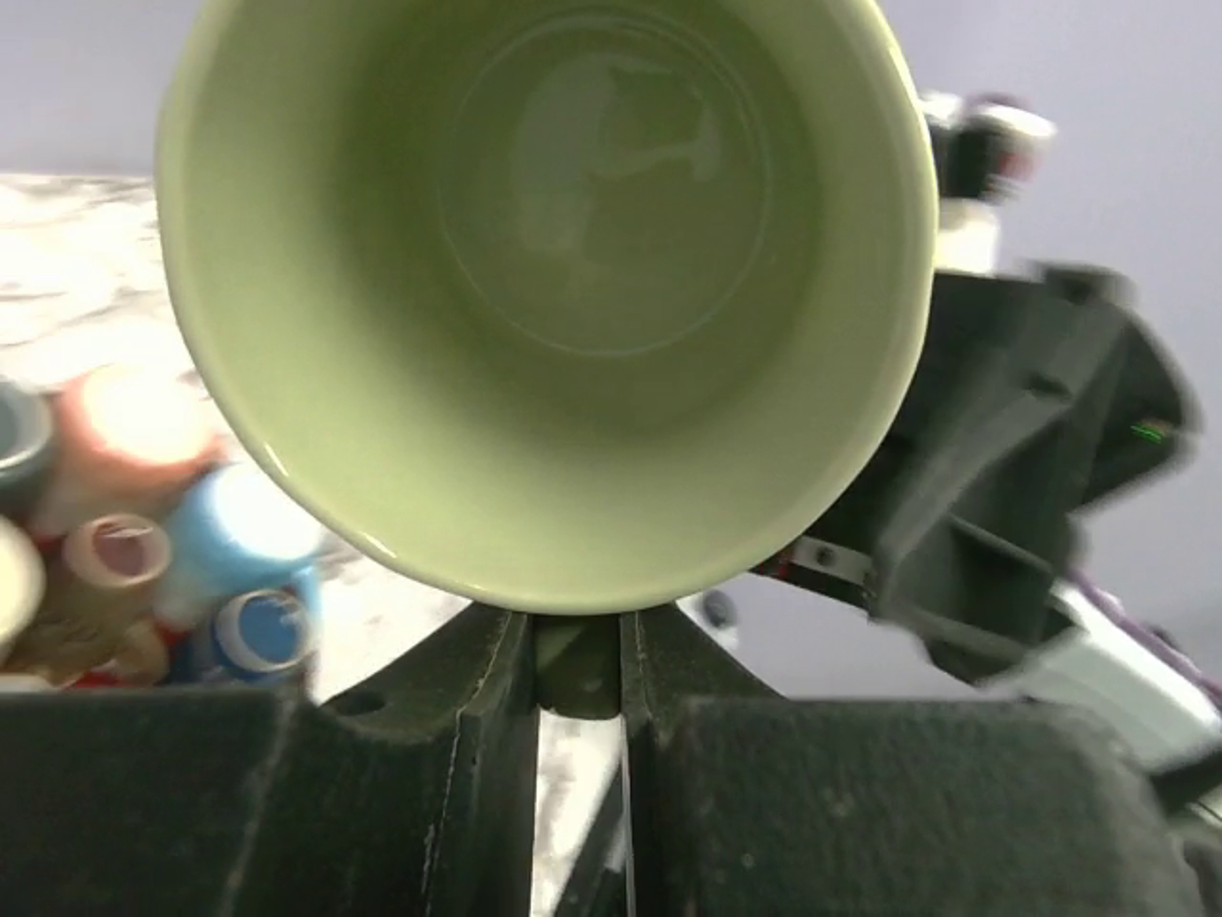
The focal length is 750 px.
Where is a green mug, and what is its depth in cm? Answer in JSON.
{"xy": [548, 285], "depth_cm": 16.4}
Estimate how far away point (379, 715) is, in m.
0.07
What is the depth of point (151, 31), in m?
0.56
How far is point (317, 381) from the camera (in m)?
0.11
